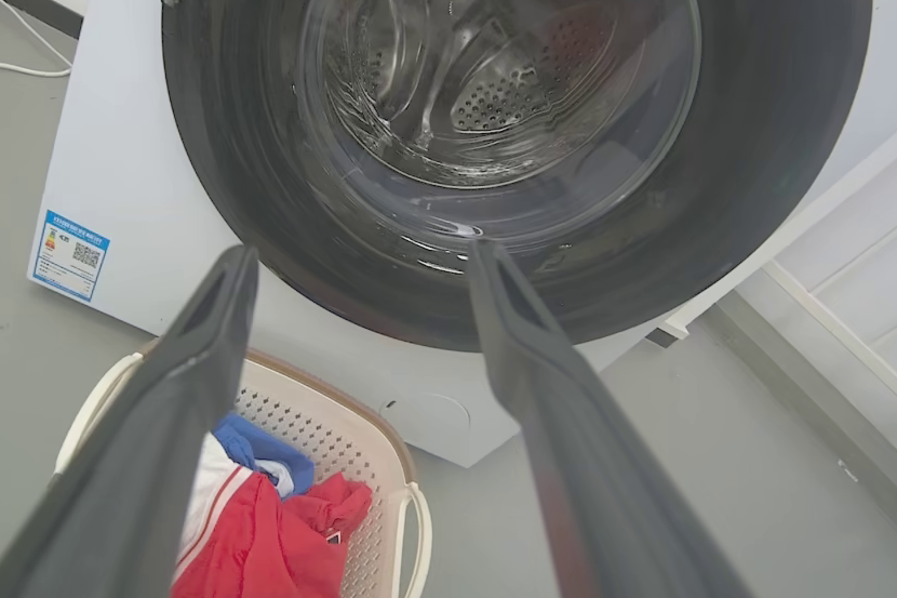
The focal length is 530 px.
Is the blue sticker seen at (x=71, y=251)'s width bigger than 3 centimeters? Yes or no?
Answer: yes
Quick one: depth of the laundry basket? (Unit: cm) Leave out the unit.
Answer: 56.1
